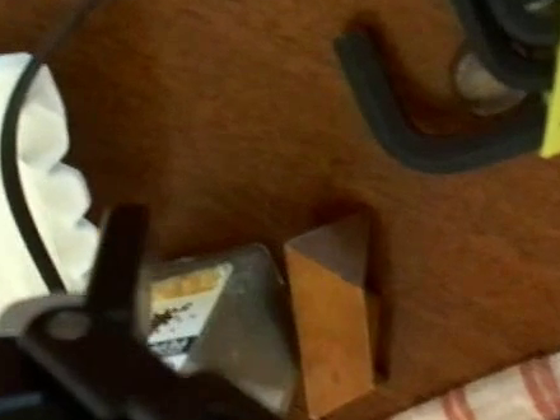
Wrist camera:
Operator: How far away from the viewer does the spot at pixel x=113, y=140 sit (millimeters)? Answer in a sentence.
Robot: Along the camera's viewing axis, the spot at pixel x=113, y=140 is 286mm out.
Operator: how far is the spot at pixel x=14, y=219 from the spot at pixel x=351, y=378 in real life
Measure in millimeters. Answer in a sentence.
Robot: A straight line from the spot at pixel x=351, y=378 to the spot at pixel x=14, y=219 would be 109mm long.
Operator: Give me the direct distance from the spot at pixel x=113, y=140 to the spot at pixel x=325, y=372. Measure in millimeters. Answer in a sentence.
Robot: A string stretched from the spot at pixel x=113, y=140 to the spot at pixel x=325, y=372 would measure 95mm.
Operator: Depth of the spot at pixel x=14, y=219 from the viewer (millimeters)? Answer in a sentence.
Robot: The distance from the camera to the spot at pixel x=14, y=219 is 264mm.
Operator: What's the distance to the spot at pixel x=336, y=224 from the camera position (millimeters)? Answer in a sentence.
Robot: The spot at pixel x=336, y=224 appears at a camera distance of 269mm.
